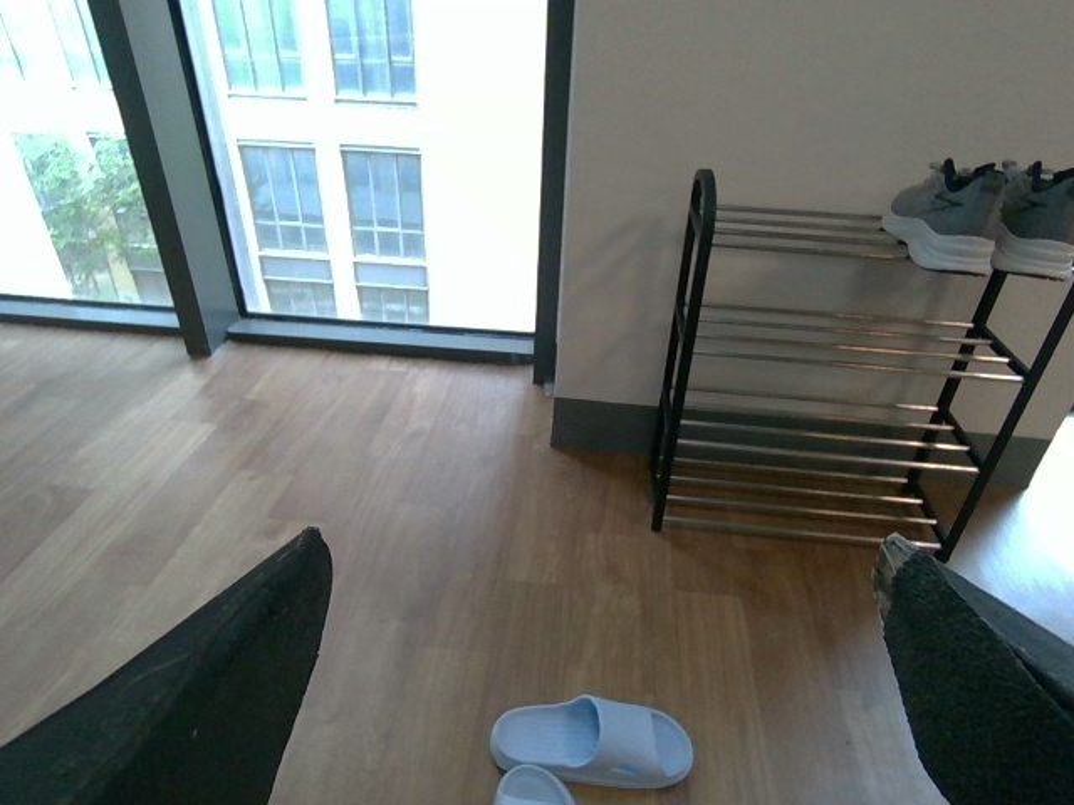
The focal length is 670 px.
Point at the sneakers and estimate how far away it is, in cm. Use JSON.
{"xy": [987, 218], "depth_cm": 73.1}
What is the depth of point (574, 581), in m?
0.943
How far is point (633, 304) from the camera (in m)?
1.087
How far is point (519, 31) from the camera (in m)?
1.393
